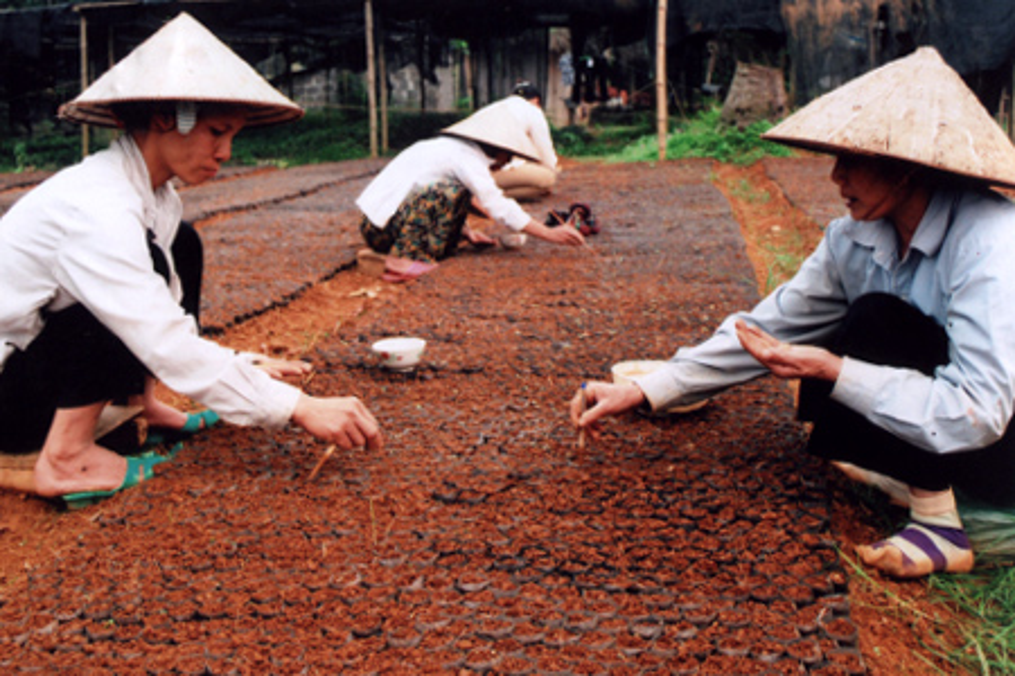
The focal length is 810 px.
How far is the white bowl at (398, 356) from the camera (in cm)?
308.8
